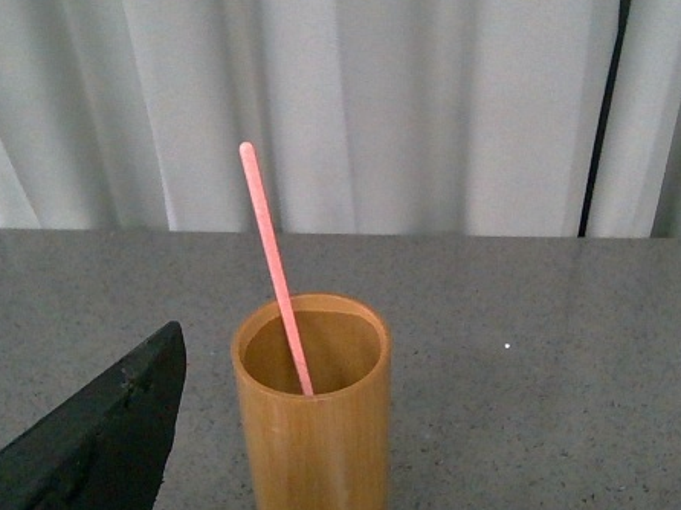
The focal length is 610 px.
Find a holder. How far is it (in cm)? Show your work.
Position in the image: (313, 443)
Opposite edges: (243, 426), (387, 426)
Size in pixels = 387 - 243 = 144 px
Physical size: about 7.3 cm
Depth = focal length * physical size / size in pixels = 610 * 7.3 / 144 = 30.9 cm
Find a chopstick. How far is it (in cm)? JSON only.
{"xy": [274, 266], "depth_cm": 33.0}
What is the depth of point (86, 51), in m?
0.606
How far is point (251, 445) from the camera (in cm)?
31.1
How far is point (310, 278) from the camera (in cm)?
57.1
